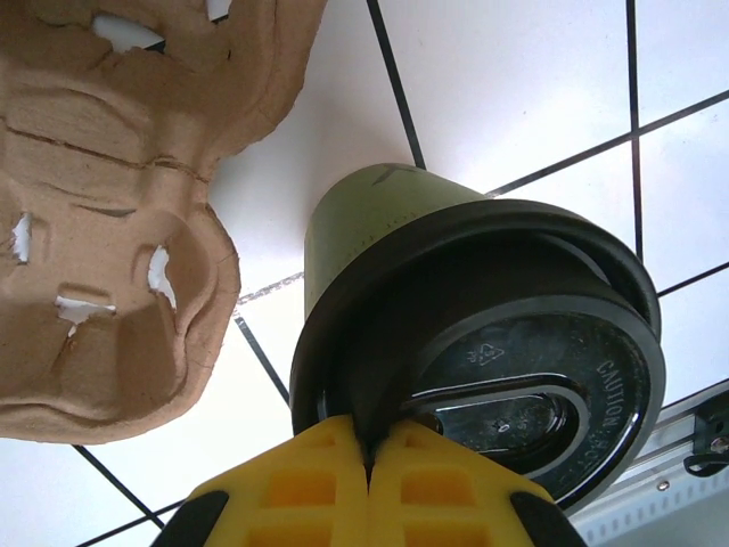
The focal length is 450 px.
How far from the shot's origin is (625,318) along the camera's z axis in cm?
8.1

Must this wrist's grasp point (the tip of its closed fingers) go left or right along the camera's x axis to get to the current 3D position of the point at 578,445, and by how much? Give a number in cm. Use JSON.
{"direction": "right", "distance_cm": 4.7}

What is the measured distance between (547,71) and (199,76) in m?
0.135

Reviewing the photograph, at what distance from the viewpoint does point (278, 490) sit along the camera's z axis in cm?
7.0

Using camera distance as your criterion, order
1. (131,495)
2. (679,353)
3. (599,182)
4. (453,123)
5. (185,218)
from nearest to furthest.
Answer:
(185,218), (453,123), (599,182), (131,495), (679,353)

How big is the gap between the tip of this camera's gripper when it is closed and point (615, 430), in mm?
55

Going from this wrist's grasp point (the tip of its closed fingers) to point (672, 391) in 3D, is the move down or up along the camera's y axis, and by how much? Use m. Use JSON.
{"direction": "down", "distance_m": 0.043}

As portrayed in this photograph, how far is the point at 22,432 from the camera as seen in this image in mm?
154

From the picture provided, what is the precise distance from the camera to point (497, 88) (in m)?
0.181

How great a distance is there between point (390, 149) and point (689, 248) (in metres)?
0.181

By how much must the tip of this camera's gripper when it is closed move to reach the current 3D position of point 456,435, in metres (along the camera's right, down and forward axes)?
(0.019, 0.000, 0.002)

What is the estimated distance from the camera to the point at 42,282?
0.575 feet

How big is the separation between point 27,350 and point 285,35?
147 mm

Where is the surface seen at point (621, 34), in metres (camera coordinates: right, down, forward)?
(0.106, -0.099, 0.182)

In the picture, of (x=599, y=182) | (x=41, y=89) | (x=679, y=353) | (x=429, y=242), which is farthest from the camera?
(x=679, y=353)

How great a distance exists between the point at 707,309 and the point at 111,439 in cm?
32.1

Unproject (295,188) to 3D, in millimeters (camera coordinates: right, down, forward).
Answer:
(-27, -35, 182)

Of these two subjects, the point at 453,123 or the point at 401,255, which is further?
the point at 453,123

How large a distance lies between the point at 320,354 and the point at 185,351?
0.091 metres

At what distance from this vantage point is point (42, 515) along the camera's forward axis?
0.231m

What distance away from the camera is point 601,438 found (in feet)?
0.328

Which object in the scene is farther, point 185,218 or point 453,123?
point 453,123

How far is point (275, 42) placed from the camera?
0.120 metres

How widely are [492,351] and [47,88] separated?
0.410 feet

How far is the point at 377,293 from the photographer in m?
0.082

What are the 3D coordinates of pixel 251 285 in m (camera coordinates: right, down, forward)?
(-0.049, 0.004, 0.198)

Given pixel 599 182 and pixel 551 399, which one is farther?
pixel 599 182
